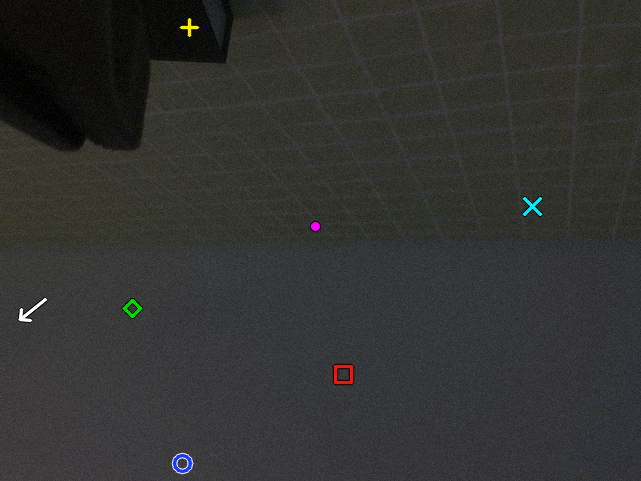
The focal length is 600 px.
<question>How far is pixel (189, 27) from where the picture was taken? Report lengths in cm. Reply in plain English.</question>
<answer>That's 36.5 centimeters.</answer>
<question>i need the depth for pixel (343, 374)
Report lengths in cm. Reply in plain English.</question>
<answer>I'd say 85.2 centimeters.</answer>
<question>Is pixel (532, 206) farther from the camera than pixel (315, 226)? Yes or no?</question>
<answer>No.</answer>
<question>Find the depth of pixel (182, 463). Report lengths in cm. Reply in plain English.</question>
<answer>That's 87.5 centimeters.</answer>
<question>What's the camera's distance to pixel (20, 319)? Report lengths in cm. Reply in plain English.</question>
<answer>Looks like 107.5 centimeters.</answer>
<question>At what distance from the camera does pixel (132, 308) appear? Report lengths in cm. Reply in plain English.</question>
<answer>Estimated at 101.1 centimeters.</answer>
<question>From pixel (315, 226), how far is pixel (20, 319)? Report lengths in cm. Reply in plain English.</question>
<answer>It's about 57.8 centimeters.</answer>
